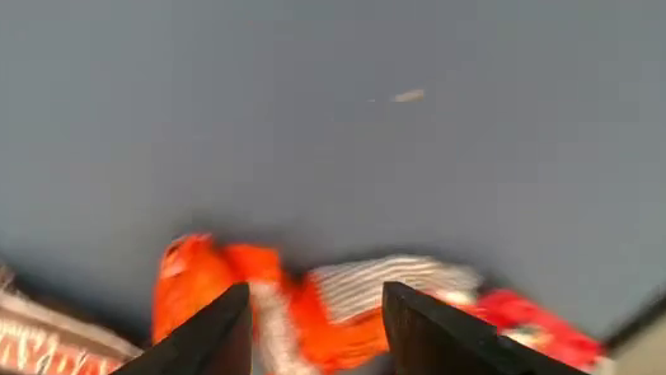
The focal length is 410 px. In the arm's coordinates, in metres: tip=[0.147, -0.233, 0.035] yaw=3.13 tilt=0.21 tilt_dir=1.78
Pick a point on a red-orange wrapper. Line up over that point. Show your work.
Red-orange wrapper: pixel (286, 312)
Spot straight below the gripper: (300, 225)
Offset right in the picture: about -0.006 m
Offset up in the picture: about -0.025 m
Picture right, in the arm's axes = (cos(yaw), sin(yaw)) = (cos(3.13), sin(3.13)) = (-1.000, 0.012)
Picture up, in the arm's axes = (-sin(yaw), cos(yaw)) = (-0.012, -1.000)
Move = offset right * picture right + offset up * picture up = -0.006 * (-1.000, 0.012) + (-0.025) * (-0.012, -1.000) = (0.006, 0.025) m
Target = tip + move = (0.147, -0.233) + (0.006, 0.025) = (0.153, -0.208) m
Distance to move = sqrt(0.006^2 + 0.025^2) = 0.026 m
Lined up before moving (within 0.02 m)? 0.026 >= 0.02, so no
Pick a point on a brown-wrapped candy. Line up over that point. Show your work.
Brown-wrapped candy: pixel (8, 336)
Spot straight below the gripper: (300, 225)
Offset right in the picture: about -0.106 m
Offset up in the picture: about -0.034 m
Picture right, in the arm's axes = (cos(yaw), sin(yaw)) = (cos(3.13), sin(3.13)) = (-1.000, 0.012)
Picture up, in the arm's axes = (-sin(yaw), cos(yaw)) = (-0.012, -1.000)
Move = offset right * picture right + offset up * picture up = -0.106 * (-1.000, 0.012) + (-0.034) * (-0.012, -1.000) = (0.106, 0.033) m
Target = tip + move = (0.147, -0.233) + (0.106, 0.033) = (0.253, -0.200) m
Distance to move = sqrt(0.106^2 + 0.033^2) = 0.111 m
Lined up before moving (within 0.02 m)? 0.111 >= 0.02, so no
